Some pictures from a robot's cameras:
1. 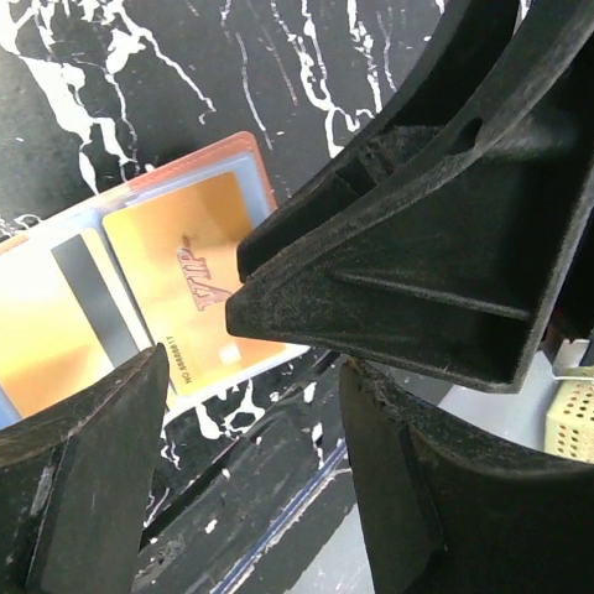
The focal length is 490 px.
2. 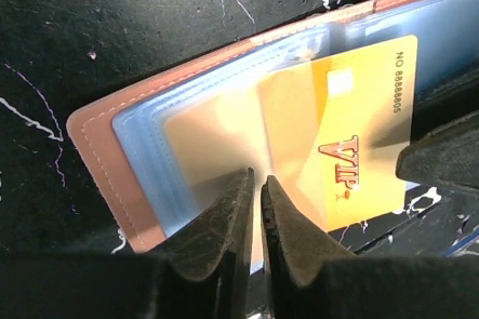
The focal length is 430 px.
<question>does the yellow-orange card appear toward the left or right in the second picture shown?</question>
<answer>right</answer>
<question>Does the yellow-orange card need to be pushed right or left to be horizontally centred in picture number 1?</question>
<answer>right</answer>
